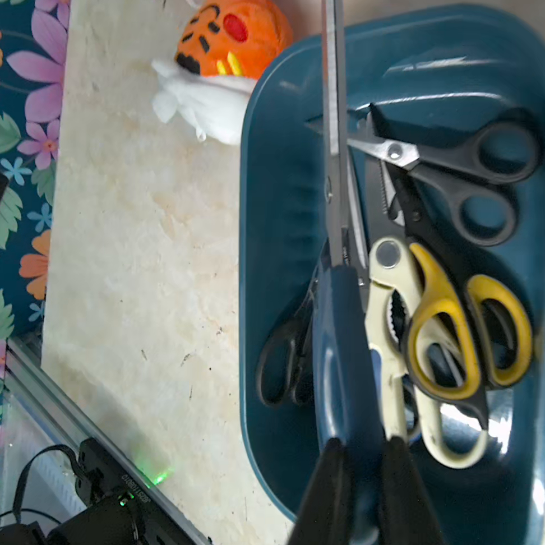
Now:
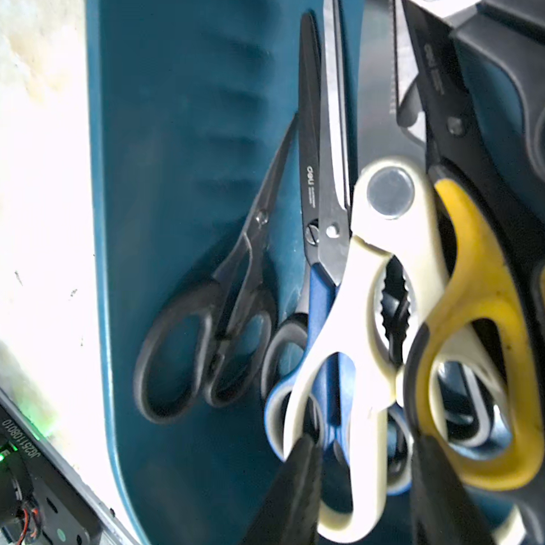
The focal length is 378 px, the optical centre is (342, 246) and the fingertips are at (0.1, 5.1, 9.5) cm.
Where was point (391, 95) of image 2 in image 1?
[383, 204]
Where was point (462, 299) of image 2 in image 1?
[428, 302]
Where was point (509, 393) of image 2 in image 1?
[461, 351]
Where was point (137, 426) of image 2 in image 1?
[258, 410]
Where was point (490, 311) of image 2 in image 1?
[444, 307]
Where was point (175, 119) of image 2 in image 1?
[269, 230]
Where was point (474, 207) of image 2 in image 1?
[429, 255]
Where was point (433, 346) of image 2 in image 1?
[414, 329]
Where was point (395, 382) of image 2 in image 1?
[402, 360]
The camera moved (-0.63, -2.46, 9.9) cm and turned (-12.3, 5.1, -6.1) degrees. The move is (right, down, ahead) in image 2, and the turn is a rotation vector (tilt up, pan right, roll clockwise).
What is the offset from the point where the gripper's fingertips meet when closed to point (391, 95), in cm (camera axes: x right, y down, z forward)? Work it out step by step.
In image 1: (383, 204)
Lens distortion: small
With the camera's turn undone = (383, 204) rotated by (12.3, -5.1, 6.1) degrees = (359, 122)
Shift in x = 359 - 391 = -32 px
Pixels from centre = 359 - 342 = 17 px
Depth = (focal length * move right - pixels from centre * move ahead) / shift = (378 * (-0.63) - 17 * 9.9) / (-32) = (-238.14 - 168.3) / (-32) = -406.44 / (-32) = 12.7 cm
Right of the camera ≈ 1.7 cm
Down from the camera ≈ -4.7 cm
From the fingertips = (right, down, depth) - fingertips = (1.7, -4.7, 12.7) - (0.1, 5.1, 9.5) = (1.6, -9.8, 3.2) cm
Between the fingers? no
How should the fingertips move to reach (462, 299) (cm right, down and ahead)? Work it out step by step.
In image 1: (428, 302)
Lens distortion: small
With the camera's turn undone = (428, 302) rotated by (12.3, -5.1, 6.1) degrees = (390, 227)
Shift in x = 390 - 462 = -72 px
Pixels from centre = 390 - 342 = 48 px
Depth = (focal length * move right - pixels from centre * move ahead) / shift = (378 * (-0.63) - 48 * 9.9) / (-72) = (-238.14 - 475.2) / (-72) = -713.34 / (-72) = 9.9 cm
Right of the camera = (x - centre x) * depth / focal length = (462 - 342) * 9.9 / 378 = 3.1 cm
Down from the camera = (y - centre y) * depth / focal length = (299 - 246) * 9.9 / 378 = 1.4 cm
From the fingertips = (right, down, depth) - fingertips = (3.1, 1.4, 9.9) - (0.1, 5.1, 9.5) = (3.0, -3.7, 0.4) cm
Between the fingers? no
